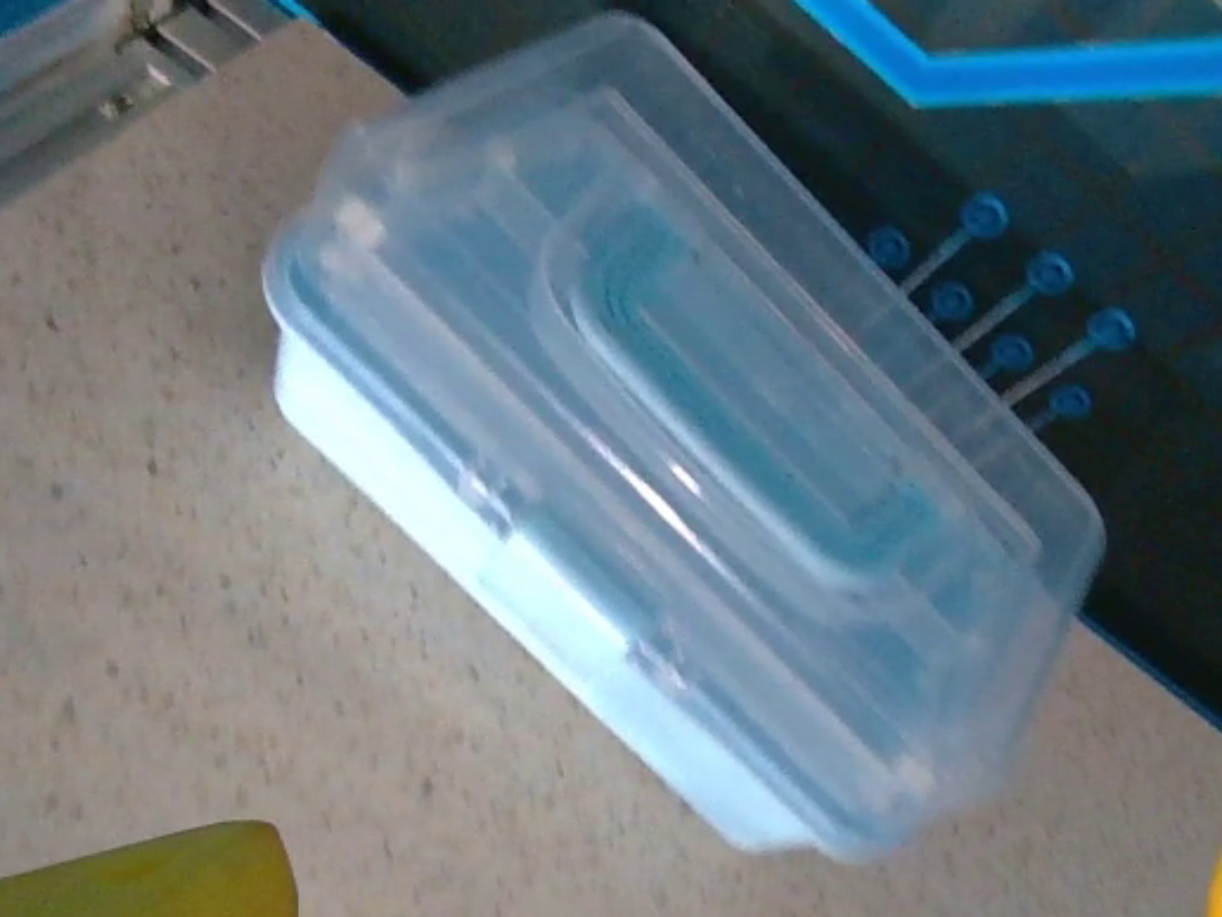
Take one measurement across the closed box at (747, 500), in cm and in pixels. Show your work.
Real size ~ 26.2 cm
Edges: (371, 124), (1007, 760)
Size in the image = sqrt((1007 - 371)**2 + (760 - 124)**2) = 899 px
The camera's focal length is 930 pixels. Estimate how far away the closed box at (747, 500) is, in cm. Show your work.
Distance from the camera = focal length * real size / size in the image = 930 * 26.2 / 899 = 27.1 cm
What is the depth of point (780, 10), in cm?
33.7
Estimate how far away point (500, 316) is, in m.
0.25
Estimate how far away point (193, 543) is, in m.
0.29
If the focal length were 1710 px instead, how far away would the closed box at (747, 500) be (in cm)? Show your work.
Distance from the camera = focal length * real size / size in the image = 1710 * 26.2 / 899 = 49.8 cm
